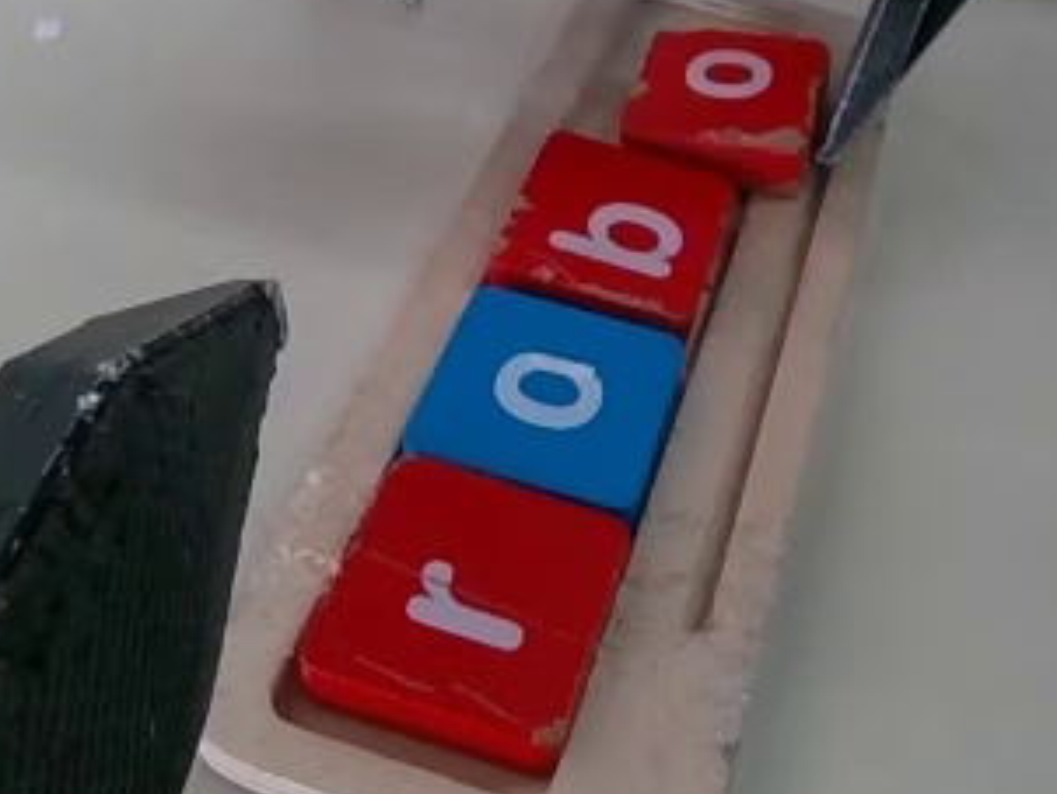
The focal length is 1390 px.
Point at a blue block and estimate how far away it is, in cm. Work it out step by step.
Pixel: (547, 393)
Edges: (440, 364), (664, 431)
Span in the image = sqrt((664 - 440)^2 + (431 - 364)^2) = 234 px
Actual span ≈ 3.1 cm
Depth = focal length * actual span / span in the image = 1390 * 3.1 / 234 = 18.4 cm
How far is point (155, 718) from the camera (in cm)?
7.7
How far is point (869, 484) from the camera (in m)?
0.186
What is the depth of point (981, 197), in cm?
23.2
